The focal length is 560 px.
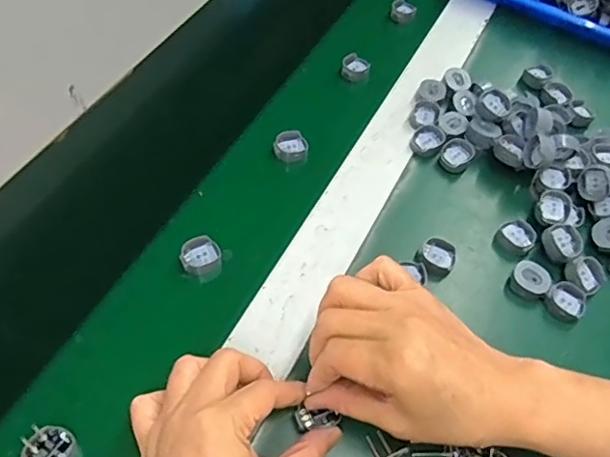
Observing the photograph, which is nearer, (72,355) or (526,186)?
(72,355)

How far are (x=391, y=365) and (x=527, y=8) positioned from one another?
462mm

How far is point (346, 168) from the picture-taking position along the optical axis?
19.01 inches

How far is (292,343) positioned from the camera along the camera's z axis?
393 mm

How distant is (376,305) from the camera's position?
333 millimetres

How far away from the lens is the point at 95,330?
0.41 metres

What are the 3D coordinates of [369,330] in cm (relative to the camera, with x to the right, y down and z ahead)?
(3.7, 5.8, 31.7)

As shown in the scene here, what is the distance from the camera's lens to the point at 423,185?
1.548 feet

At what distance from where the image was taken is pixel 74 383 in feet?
1.26

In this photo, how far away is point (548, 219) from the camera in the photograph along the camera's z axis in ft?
1.45

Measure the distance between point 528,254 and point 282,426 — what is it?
0.23m

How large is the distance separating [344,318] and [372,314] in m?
0.02

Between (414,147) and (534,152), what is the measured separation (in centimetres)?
9.9

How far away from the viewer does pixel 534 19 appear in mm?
586

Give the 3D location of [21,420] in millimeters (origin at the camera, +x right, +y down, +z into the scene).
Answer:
(-178, 121, 365)

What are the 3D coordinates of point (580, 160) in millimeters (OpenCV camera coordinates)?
(237, -58, 474)

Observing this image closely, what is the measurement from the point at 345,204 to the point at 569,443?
23.4 cm

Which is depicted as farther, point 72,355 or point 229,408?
point 72,355

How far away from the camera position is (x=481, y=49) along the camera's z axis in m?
0.57

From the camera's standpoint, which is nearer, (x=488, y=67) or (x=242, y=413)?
(x=242, y=413)

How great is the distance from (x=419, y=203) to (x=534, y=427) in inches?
8.15

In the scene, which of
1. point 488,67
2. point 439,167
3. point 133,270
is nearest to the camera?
point 133,270

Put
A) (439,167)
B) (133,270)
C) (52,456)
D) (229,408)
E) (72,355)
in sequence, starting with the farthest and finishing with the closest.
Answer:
(439,167)
(133,270)
(72,355)
(52,456)
(229,408)
